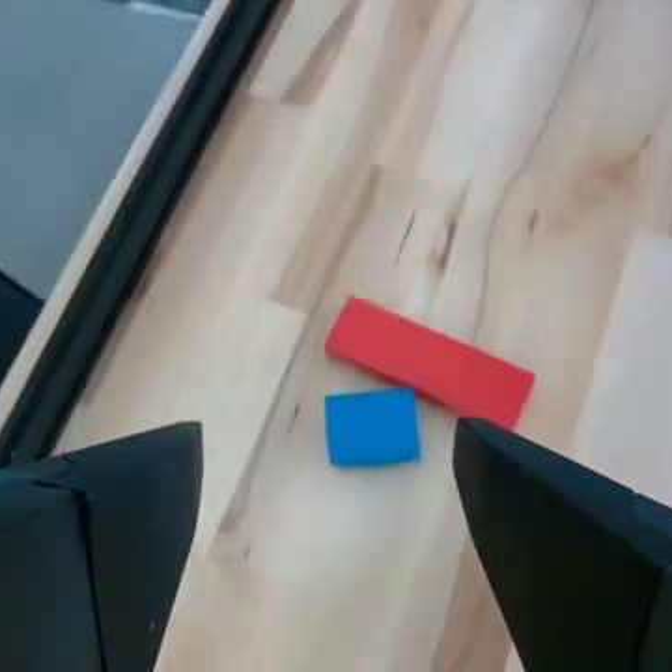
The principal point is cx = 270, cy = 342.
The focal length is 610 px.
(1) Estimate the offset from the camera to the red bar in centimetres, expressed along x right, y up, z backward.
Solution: (7.1, -0.8, -27.1)
